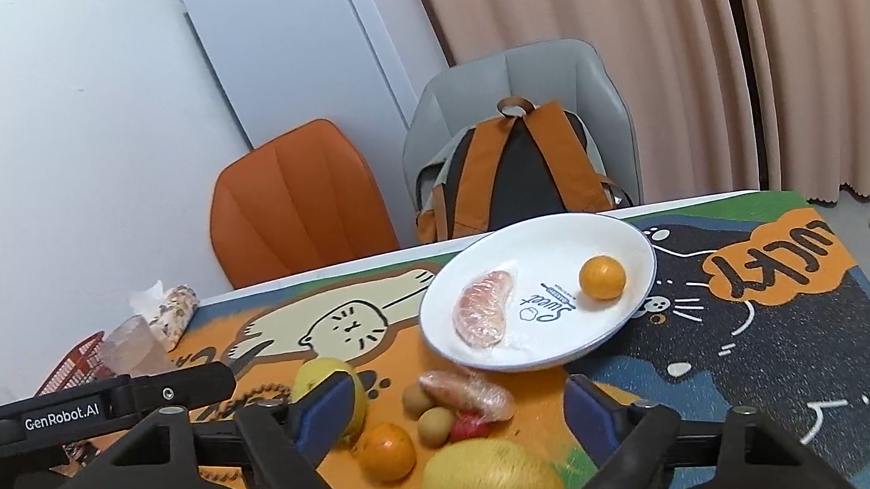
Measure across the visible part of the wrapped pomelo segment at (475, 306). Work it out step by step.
Actual span ≈ 4.4 cm
Edge pixels: (456, 303), (506, 312)
Apparent span = √((506 − 456)² + (312 − 303)²) = 51 px
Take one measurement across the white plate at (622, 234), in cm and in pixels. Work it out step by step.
Actual span ≈ 19.9 cm
Edge pixels: (419, 323), (656, 264)
Apparent span = √((656 − 419)² + (323 − 264)²) = 244 px
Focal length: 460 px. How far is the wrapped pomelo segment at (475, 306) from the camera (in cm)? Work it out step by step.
Distance from the camera = focal length × actual span / apparent span = 460 × 4.4 / 51 = 39.7 cm
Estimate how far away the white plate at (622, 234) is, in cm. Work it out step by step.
Distance from the camera = focal length × actual span / apparent span = 460 × 19.9 / 244 = 37.5 cm
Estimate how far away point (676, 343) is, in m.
0.307
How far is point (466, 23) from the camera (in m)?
1.340
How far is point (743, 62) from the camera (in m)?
1.142
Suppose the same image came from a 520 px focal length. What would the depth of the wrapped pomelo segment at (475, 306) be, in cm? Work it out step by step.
Distance from the camera = focal length × actual span / apparent span = 520 × 4.4 / 51 = 44.9 cm
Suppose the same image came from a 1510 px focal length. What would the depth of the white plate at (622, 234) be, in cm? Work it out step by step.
Distance from the camera = focal length × actual span / apparent span = 1510 × 19.9 / 244 = 123.2 cm
